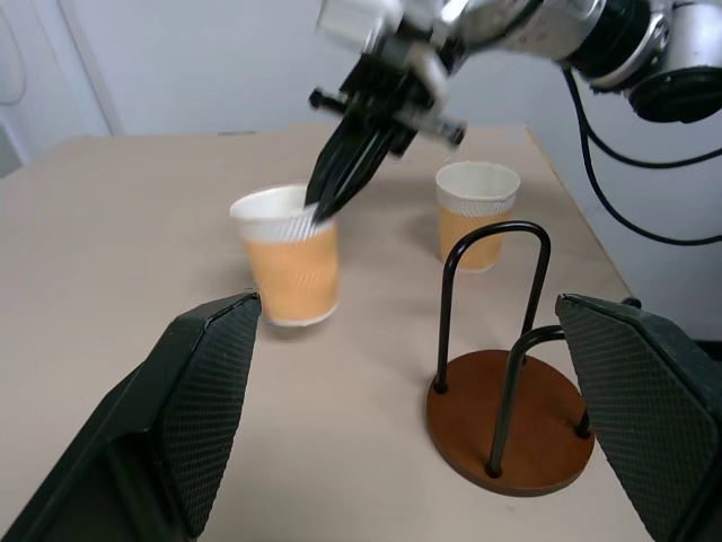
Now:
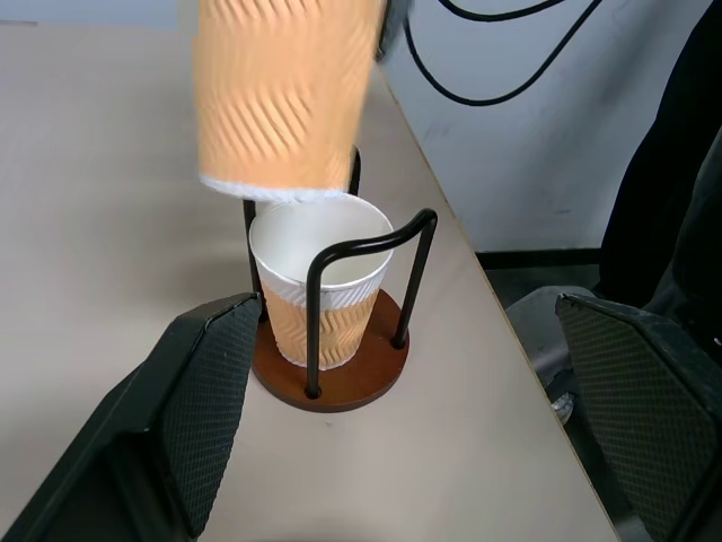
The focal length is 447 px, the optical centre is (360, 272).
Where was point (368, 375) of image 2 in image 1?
[551, 462]
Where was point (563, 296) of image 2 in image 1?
on the gripper
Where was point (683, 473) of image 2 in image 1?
on the gripper
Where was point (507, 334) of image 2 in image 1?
hidden
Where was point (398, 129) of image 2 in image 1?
[569, 210]
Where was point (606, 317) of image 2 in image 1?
on the gripper
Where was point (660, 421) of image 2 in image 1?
on the gripper
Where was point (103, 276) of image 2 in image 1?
[301, 338]
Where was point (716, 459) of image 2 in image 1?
on the gripper
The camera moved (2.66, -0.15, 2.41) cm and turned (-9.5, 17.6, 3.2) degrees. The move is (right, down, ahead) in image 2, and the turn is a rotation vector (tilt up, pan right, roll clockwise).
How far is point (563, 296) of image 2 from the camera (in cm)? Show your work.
Same point in image 1: it moves with the camera, so can't triangulate
Depth: about 10.3 cm
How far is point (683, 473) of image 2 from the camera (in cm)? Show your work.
Same point in image 1: it moves with the camera, so can't triangulate
Depth: about 6.5 cm
